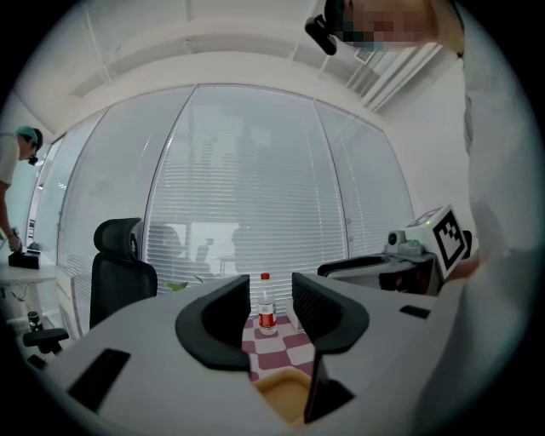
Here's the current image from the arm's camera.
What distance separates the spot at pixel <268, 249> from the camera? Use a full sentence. The spot at pixel <268, 249> sits 58.6 cm from the camera.
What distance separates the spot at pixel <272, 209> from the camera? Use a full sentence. The spot at pixel <272, 209> sits 63.4 cm from the camera.
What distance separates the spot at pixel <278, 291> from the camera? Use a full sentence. The spot at pixel <278, 291> sits 54.6 cm from the camera.
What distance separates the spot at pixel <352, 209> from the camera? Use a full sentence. The spot at pixel <352, 209> sits 74.7 cm from the camera.
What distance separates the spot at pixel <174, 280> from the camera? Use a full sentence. The spot at pixel <174, 280> sits 46.3 cm from the camera.
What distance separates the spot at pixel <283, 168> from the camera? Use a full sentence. The spot at pixel <283, 168> sits 69.8 cm from the camera.
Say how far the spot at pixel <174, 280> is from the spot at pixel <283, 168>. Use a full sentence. distance from the spot at pixel <174, 280> to the spot at pixel <283, 168> is roughly 78.7 cm
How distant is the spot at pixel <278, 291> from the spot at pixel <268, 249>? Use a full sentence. The vector from the spot at pixel <268, 249> to the spot at pixel <278, 291> has a length of 20.6 cm.
